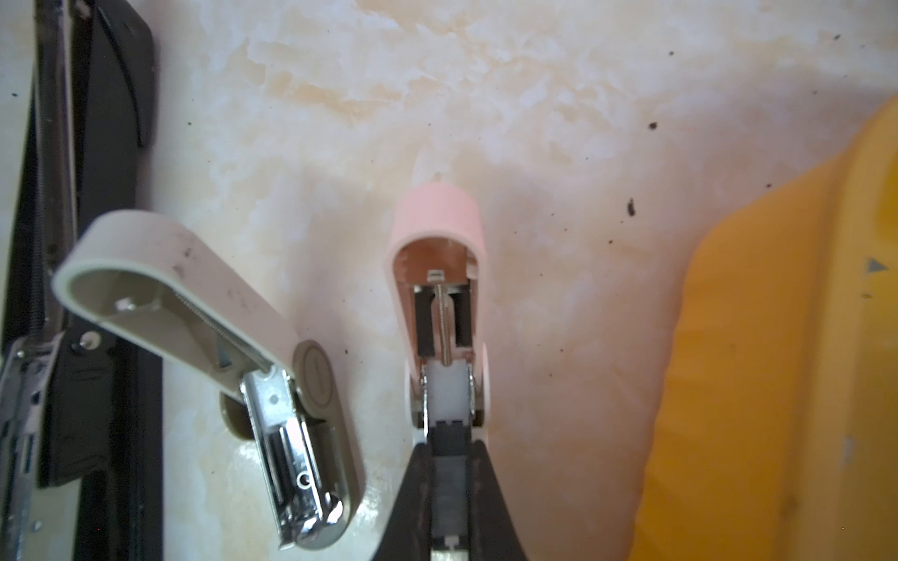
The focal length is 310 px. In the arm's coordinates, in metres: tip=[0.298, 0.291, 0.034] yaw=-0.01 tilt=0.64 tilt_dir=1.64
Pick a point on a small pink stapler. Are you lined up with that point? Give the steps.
Small pink stapler: pixel (447, 359)
Where the gripper would land, going straight down: (443, 457)
Offset right in the image ≈ 0.002 m
Offset up in the image ≈ 0.028 m
Image right, in the arm's axes = (cos(yaw), sin(yaw)) = (cos(-0.01), sin(-0.01)) = (1.000, -0.010)
Image up, in the arm's axes = (-sin(yaw), cos(yaw)) = (0.010, 1.000)
Move = offset right × image right + offset up × image up = 0.002 × (1.000, -0.010) + 0.028 × (0.010, 1.000) = (0.002, 0.028) m
Goal = tip + move = (0.298, 0.291) + (0.002, 0.028) = (0.300, 0.319) m
Distance to move = √(0.002² + 0.028²) = 0.028 m
Lined up (within 0.02 m)? 0.028 ≥ 0.02, so no
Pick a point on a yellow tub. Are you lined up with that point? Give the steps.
Yellow tub: pixel (771, 470)
Where the gripper would land, going straight down: (443, 457)
Offset right in the image ≈ 0.069 m
Offset up in the image ≈ 0.009 m (measured in the arm's xy plane; from this camera angle, the point appears below the landing spot)
Image right, in the arm's axes = (cos(yaw), sin(yaw)) = (cos(-0.01), sin(-0.01)) = (1.000, -0.010)
Image up, in the arm's axes = (-sin(yaw), cos(yaw)) = (0.010, 1.000)
Move = offset right × image right + offset up × image up = 0.069 × (1.000, -0.010) + 0.009 × (0.010, 1.000) = (0.069, 0.008) m
Goal = tip + move = (0.298, 0.291) + (0.069, 0.008) = (0.367, 0.299) m
Distance to move = √(0.069² + 0.008²) = 0.069 m
Lined up (within 0.02 m)? 0.069 ≥ 0.02, so no
